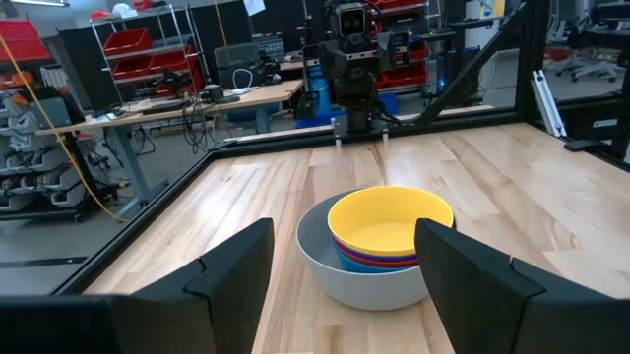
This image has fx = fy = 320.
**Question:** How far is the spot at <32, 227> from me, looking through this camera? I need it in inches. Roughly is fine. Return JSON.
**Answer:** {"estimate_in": 105}

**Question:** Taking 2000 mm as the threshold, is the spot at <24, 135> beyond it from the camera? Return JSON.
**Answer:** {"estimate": true}

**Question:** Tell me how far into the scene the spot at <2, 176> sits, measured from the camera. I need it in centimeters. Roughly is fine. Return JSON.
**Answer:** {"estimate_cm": 262}

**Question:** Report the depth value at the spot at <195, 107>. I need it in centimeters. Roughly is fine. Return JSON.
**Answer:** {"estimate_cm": 218}

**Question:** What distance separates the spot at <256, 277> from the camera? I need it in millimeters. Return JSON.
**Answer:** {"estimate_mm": 87}

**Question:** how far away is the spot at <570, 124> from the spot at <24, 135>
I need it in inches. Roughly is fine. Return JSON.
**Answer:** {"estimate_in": 128}

